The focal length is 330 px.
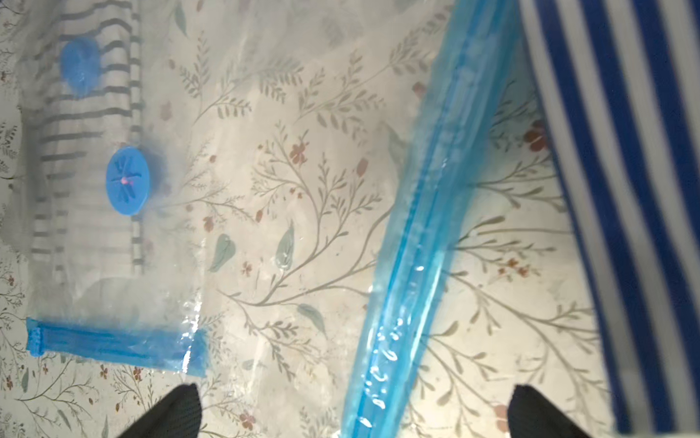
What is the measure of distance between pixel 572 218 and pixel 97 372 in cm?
42.9

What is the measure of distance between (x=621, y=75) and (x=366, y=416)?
0.19 metres

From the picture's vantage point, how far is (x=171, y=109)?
27.5 centimetres

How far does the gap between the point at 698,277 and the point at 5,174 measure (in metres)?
0.65

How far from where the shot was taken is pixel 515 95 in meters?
0.15

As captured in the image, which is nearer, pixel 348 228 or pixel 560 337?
pixel 560 337

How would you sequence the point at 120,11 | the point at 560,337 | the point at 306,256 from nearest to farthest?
the point at 560,337
the point at 306,256
the point at 120,11

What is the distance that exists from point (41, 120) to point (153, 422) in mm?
459

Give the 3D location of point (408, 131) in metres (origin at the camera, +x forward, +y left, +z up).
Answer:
(0.181, -0.032, 0.045)

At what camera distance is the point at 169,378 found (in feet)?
0.93

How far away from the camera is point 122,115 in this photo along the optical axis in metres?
0.30

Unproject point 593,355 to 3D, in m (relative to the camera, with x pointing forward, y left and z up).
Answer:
(0.142, -0.107, -0.056)

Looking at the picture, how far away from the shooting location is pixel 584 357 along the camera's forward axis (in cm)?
14.4

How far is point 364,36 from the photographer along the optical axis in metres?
0.19

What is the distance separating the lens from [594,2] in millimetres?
85

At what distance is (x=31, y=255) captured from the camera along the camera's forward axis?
15.71 inches

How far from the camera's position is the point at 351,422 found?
198 millimetres

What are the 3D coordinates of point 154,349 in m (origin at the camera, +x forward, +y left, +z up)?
(0.288, 0.168, -0.104)

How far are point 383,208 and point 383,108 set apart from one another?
53 millimetres

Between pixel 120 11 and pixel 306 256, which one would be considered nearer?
pixel 306 256

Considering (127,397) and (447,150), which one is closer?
(447,150)

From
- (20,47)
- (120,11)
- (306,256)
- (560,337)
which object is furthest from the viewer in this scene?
(20,47)

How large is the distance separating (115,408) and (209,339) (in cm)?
15.9
